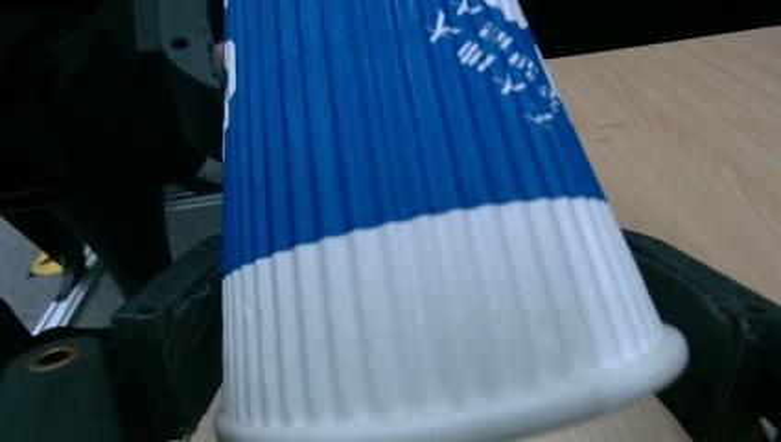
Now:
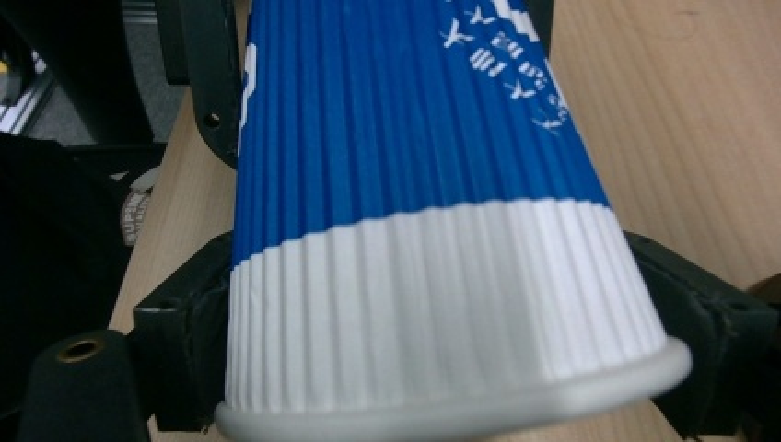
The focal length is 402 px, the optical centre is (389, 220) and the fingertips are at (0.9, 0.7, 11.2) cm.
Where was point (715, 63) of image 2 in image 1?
[633, 175]
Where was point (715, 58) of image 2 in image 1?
[631, 171]
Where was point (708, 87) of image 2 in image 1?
[631, 195]
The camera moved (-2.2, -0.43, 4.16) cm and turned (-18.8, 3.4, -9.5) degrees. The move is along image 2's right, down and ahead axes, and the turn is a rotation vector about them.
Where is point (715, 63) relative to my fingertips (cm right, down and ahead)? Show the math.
Match in image 1: (633, 175)
Lens distortion: small
Without the rotation = (633, 175) rotated by (18.8, -3.4, 9.5) degrees = (634, 79)
Shift in x = 634 − 715 = -81 px
Pixels from centre = 634 − 389 = 245 px
Depth = (focal length × move right − pixels from centre × move ahead) ÷ shift = (402 × (-2.2) − 245 × 4.16) ÷ (-81) = (-884.4 − 1019.2) ÷ (-81) = -1903.6 ÷ (-81) = 23.5 cm
Right of the camera ≈ 19.3 cm
Down from the camera ≈ -9.3 cm
From the fingertips = (right, down, depth) − fingertips = (19.3, -9.3, 23.5) − (0.9, 0.7, 11.2) = (18.4, -10.0, 12.3) cm
Is that point where the fingertips would close? no
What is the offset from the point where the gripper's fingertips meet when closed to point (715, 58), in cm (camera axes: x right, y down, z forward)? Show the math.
Match in image 1: (631, 171)
Lens distortion: small
Without the rotation = (631, 171) rotated by (18.8, -3.4, 9.5) degrees = (634, 74)
Shift in x = 634 − 715 = -81 px
Pixels from centre = 634 − 389 = 245 px
Depth = (focal length × move right − pixels from centre × move ahead) ÷ shift = (402 × (-2.2) − 245 × 4.16) ÷ (-81) = (-884.4 − 1019.2) ÷ (-81) = -1903.6 ÷ (-81) = 23.5 cm
Right of the camera ≈ 19.3 cm
Down from the camera ≈ -9.6 cm
From the fingertips = (right, down, depth) − fingertips = (19.3, -9.6, 23.5) − (0.9, 0.7, 11.2) = (18.4, -10.3, 12.3) cm
Is that point where the fingertips would close? no
